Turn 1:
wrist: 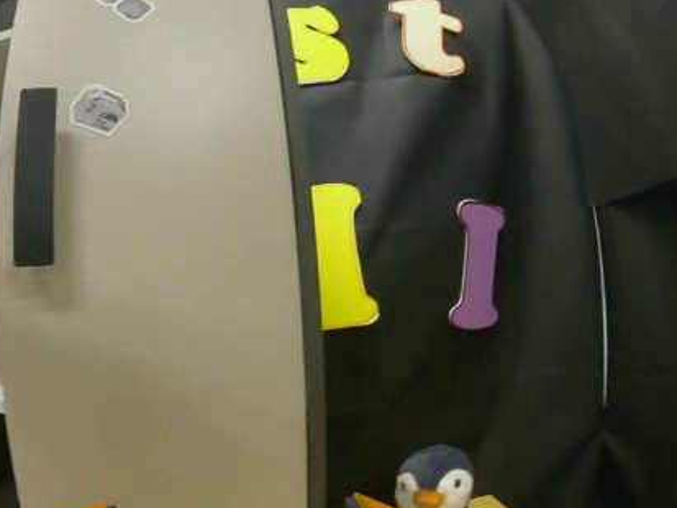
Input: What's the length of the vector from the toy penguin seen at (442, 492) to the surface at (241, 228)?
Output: distance from the toy penguin seen at (442, 492) to the surface at (241, 228) is roughly 37 cm
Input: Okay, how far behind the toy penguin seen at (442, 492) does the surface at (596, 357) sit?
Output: With the toy penguin seen at (442, 492) set to zero depth, the surface at (596, 357) sits at 58 cm.
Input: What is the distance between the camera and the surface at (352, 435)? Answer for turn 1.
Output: The surface at (352, 435) sits 94 cm from the camera.
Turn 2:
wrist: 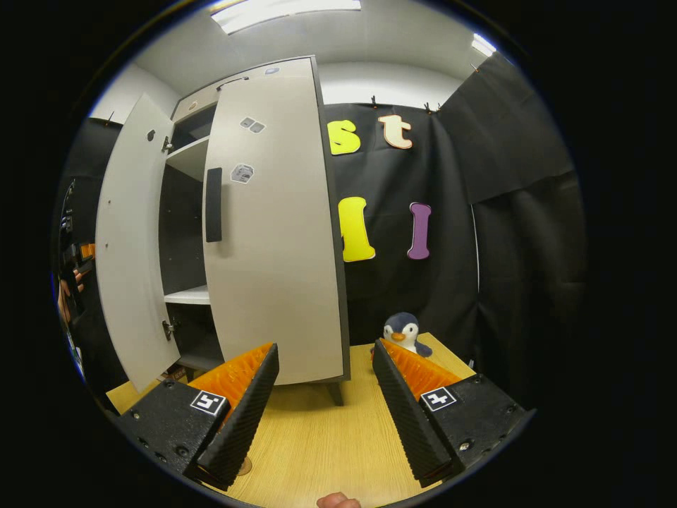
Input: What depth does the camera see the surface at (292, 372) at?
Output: The distance between the lens and the surface at (292, 372) is 32 cm.
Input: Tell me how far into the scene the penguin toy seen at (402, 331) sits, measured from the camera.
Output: Judging by eye, the penguin toy seen at (402, 331) is 46 cm from the camera.
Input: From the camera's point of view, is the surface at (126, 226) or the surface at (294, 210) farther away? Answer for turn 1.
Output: Of the surface at (294, 210) and the surface at (126, 226), the more distant from the viewpoint is the surface at (294, 210).
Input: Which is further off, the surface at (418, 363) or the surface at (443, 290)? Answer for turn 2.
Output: Comparing how far the surface at (418, 363) and the surface at (443, 290) are from the camera, the farther is the surface at (443, 290).
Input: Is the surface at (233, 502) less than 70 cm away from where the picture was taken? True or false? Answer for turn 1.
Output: True.
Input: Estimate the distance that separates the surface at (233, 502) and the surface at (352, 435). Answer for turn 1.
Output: The Euclidean distance from the surface at (233, 502) to the surface at (352, 435) measures 67 cm.
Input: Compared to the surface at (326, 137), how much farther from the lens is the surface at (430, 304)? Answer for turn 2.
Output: Subtracting the depth of the surface at (326, 137) from that of the surface at (430, 304) gives 62 cm.
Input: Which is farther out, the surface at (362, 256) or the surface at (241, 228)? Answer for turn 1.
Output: Measured from the camera, the farther of the surface at (362, 256) and the surface at (241, 228) is the surface at (362, 256).
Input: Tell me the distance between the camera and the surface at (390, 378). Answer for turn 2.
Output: Measured from the camera, the surface at (390, 378) is 10 cm away.
